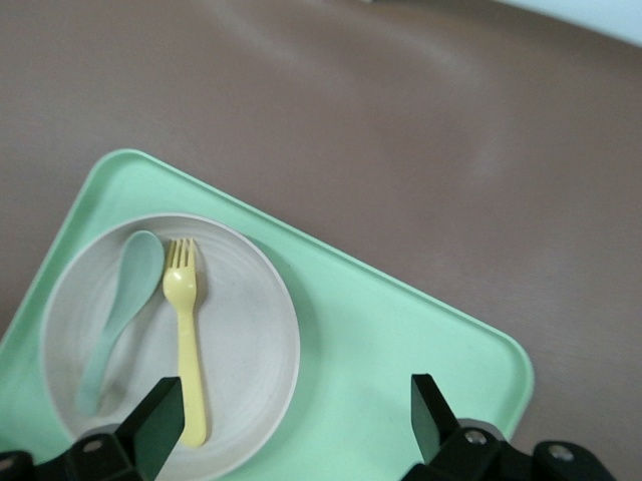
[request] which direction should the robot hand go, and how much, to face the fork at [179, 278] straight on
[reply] 95 millimetres to the left, then 19 millimetres up
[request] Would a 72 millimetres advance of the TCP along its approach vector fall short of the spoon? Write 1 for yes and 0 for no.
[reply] 1
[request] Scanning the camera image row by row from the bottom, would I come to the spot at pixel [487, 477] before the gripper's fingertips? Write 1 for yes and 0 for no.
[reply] 1
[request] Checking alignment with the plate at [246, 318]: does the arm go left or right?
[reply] left
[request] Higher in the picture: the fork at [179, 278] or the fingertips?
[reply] the fork at [179, 278]
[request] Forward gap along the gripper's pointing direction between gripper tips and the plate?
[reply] 133 millimetres
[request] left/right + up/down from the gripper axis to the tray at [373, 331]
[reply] 50 millimetres to the right, then 23 millimetres down
